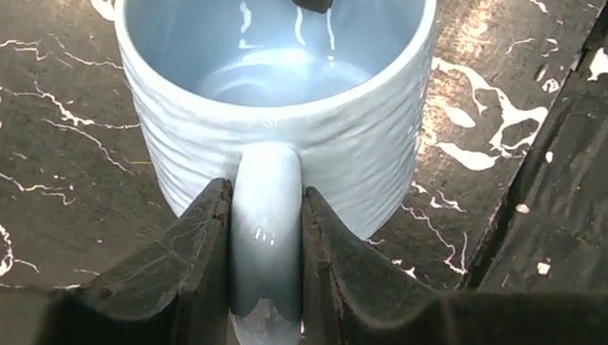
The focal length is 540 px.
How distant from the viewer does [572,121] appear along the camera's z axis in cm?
24.9

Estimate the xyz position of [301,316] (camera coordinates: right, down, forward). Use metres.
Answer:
(-0.001, 0.034, 0.132)

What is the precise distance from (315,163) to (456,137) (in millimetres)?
130

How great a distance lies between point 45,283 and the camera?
0.266 m

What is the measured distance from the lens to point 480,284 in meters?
0.264

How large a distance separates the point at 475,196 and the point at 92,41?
7.59 inches

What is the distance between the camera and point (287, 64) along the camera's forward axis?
0.628ft

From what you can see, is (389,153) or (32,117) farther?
(32,117)

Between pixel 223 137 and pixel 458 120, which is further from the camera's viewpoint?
pixel 458 120

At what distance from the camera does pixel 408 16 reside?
0.160m

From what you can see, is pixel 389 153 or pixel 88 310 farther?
pixel 389 153

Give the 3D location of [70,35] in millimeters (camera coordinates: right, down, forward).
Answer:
(-111, -65, 244)

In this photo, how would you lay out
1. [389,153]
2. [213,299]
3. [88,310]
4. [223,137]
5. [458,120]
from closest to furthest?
[88,310] < [213,299] < [223,137] < [389,153] < [458,120]

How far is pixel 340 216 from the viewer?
15.7 cm

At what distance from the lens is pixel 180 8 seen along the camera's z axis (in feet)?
0.570

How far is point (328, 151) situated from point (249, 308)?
0.140 ft

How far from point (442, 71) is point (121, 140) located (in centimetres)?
15.3

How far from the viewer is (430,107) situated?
24.8 cm

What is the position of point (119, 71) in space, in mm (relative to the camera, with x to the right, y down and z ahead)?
(-87, -48, 247)

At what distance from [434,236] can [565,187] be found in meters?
0.064

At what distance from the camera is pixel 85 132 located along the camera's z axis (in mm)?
252

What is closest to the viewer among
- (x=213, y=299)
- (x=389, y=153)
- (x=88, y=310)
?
(x=88, y=310)
